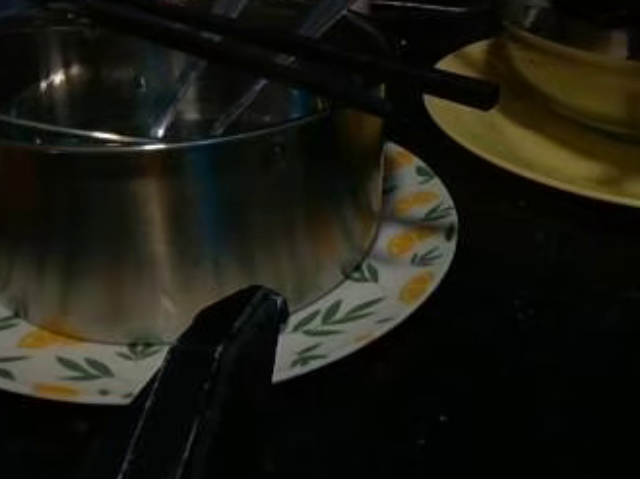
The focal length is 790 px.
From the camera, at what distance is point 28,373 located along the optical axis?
0.23 metres

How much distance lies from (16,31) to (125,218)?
0.10 meters

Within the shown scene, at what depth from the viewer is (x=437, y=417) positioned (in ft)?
0.70

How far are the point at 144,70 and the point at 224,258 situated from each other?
0.10 m

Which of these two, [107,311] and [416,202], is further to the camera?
[416,202]

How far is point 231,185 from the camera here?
8.81 inches

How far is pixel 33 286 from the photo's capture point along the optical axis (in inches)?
9.49

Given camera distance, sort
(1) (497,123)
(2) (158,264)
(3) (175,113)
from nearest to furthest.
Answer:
(2) (158,264)
(3) (175,113)
(1) (497,123)

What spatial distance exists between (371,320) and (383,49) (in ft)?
0.30

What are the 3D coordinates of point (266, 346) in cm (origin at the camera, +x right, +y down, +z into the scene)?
(-0.7, 1.3, 10.3)

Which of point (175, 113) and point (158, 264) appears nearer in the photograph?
point (158, 264)

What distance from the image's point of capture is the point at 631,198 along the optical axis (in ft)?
0.95

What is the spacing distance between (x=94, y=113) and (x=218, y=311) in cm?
21.6

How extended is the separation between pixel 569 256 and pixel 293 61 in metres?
0.12

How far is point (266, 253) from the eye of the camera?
9.44 inches

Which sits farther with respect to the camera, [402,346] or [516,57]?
[516,57]

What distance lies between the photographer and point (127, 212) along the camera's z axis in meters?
0.22

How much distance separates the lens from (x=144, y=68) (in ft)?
0.98

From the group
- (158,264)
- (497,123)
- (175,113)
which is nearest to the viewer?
(158,264)

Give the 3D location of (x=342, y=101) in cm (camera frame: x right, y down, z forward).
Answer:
(0.7, -4.1, 23.2)

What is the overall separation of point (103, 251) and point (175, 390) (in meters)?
0.15

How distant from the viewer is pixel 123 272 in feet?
0.76

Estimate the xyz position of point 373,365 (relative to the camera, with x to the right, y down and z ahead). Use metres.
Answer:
(0.016, 0.037, 0.233)
